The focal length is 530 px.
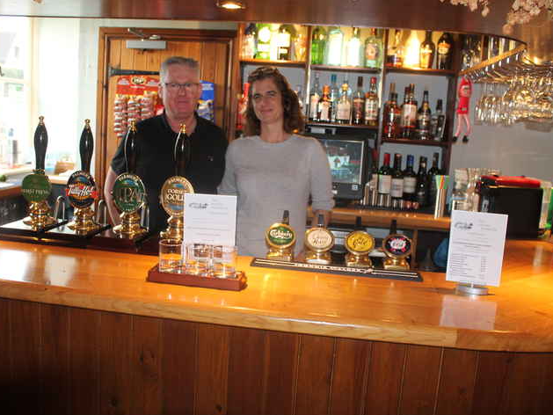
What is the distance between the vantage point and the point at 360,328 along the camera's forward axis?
57.3 inches

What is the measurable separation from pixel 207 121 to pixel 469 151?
8.16ft

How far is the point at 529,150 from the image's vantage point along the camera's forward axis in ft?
14.5

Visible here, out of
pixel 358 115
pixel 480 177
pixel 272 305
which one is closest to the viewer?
pixel 272 305

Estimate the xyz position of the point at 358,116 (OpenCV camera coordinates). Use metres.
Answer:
(0.63, -0.70, 4.10)

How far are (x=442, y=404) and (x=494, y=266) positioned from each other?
458 millimetres

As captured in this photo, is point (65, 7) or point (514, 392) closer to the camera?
point (514, 392)

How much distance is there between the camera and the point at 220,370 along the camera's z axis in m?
1.63

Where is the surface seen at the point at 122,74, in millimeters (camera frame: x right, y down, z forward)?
(-1323, -1145, 4526)

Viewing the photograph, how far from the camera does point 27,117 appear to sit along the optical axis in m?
5.48

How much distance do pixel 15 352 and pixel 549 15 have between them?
2053 mm

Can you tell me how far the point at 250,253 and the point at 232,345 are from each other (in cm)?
96

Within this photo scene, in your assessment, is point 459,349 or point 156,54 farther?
point 156,54

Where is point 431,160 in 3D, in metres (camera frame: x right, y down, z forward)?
(1.28, -0.39, 4.43)

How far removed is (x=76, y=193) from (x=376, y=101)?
2.61 metres

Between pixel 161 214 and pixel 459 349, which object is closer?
pixel 459 349

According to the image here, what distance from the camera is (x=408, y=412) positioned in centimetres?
157

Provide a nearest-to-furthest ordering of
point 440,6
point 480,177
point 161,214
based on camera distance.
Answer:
point 440,6
point 161,214
point 480,177

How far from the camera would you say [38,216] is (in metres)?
2.16

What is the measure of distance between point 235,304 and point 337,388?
399 millimetres

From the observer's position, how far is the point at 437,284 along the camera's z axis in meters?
1.87

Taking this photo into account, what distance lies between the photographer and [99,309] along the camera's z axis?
159cm

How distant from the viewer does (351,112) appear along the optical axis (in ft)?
13.5
